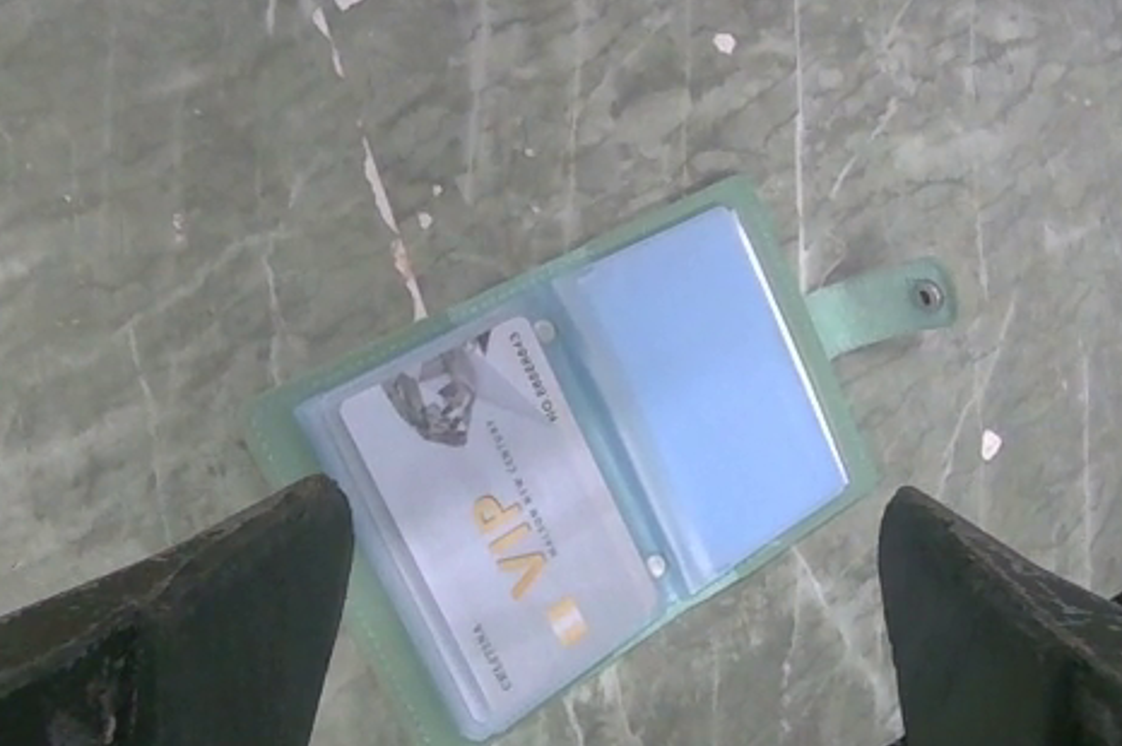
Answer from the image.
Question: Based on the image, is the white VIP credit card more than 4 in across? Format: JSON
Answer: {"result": false}

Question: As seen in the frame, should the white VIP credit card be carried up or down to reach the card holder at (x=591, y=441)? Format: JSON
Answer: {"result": "up"}

